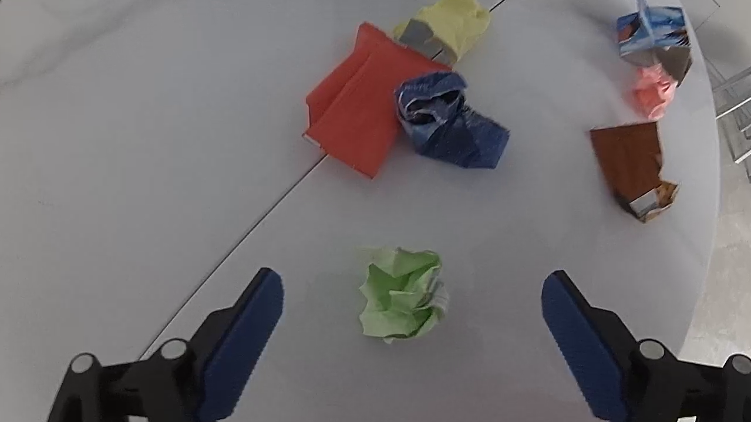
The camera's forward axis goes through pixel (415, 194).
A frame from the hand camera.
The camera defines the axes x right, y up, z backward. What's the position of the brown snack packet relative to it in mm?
130, 13, -181
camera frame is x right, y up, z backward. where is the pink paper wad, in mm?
164, 67, -196
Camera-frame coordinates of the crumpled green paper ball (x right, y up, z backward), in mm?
-2, -44, -138
